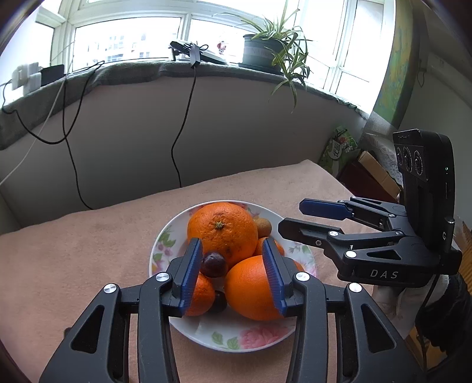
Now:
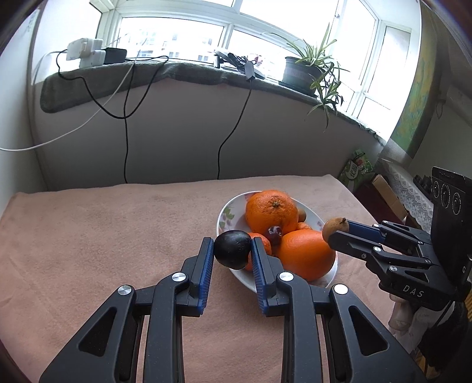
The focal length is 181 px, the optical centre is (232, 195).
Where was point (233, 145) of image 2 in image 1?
[188, 144]
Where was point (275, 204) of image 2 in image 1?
[217, 226]
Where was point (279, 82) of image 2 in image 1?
[239, 65]
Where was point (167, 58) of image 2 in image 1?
[102, 64]
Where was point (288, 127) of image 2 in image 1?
[252, 112]
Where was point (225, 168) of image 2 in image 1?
[185, 171]
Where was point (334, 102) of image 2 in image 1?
[301, 76]
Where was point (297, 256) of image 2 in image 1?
[248, 299]
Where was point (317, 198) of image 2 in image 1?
[291, 193]
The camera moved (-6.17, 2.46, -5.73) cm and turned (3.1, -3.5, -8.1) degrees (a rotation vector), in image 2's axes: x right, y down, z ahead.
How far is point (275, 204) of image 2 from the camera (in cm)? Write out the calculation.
Match in image 1: (217, 226)
Lens distortion: small
Without the rotation = (217, 226) rotated by (-3.1, 3.5, 8.1) degrees = (223, 234)
Disparity in x = 223 − 275 = -52 px
Pixels from centre = 223 − 232 = -9 px
Depth = (focal length × move right − pixels from centre × move ahead) / disparity = (181 × (-6.17) − (-9) × (-5.73)) / (-52) = (-1116.77 − 51.57) / (-52) = -1168.34 / (-52) = 22.5 cm
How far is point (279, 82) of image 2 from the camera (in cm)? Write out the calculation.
Match in image 1: (239, 65)
Lens distortion: too large to triangulate
Estimated depth ≈ 51.6 cm
